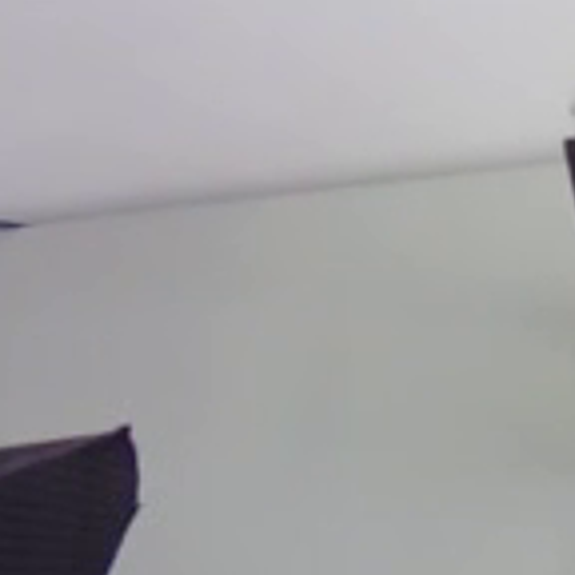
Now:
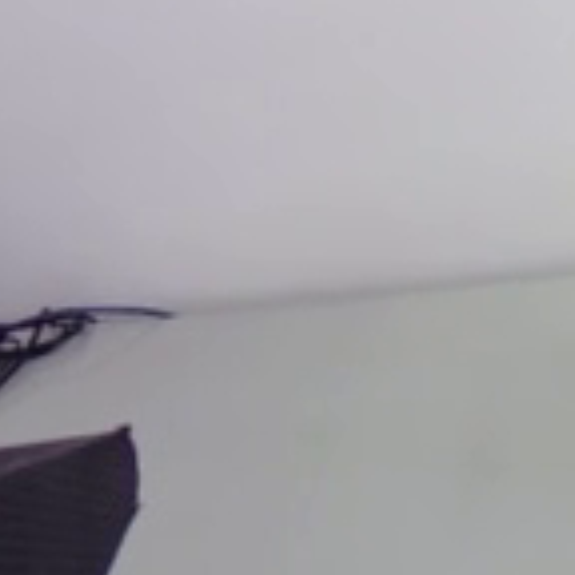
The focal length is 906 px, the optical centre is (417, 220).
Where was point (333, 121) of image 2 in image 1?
[169, 33]
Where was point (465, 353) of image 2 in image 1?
[305, 279]
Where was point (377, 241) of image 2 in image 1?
[218, 149]
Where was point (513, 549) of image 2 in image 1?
[349, 519]
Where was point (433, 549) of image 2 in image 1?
[275, 518]
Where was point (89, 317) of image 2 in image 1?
out of view
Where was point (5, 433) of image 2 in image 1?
out of view
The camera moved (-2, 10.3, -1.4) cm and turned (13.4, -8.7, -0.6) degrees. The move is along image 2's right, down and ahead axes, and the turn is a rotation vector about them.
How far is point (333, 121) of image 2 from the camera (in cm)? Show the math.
In image 1: (169, 33)
Lens distortion: too large to triangulate
Depth ≈ 78.2 cm
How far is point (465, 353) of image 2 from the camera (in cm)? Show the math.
In image 1: (305, 279)
Lens distortion: small
With the camera's turn undone = (305, 279) rotated by (-13.4, 8.7, 0.6) degrees = (440, 498)
Parallax in y = 498 - 353 = 145 px
Pixels from centre = 498 - 220 = 278 px
Depth = (focal length * move down - pixels from centre * move ahead) / parallax = (906 * 10.3 - 278 * (-1.4)) / 145 = (9331.8 - (-389.2)) / 145 = 9721 / 145 = 67.0 cm
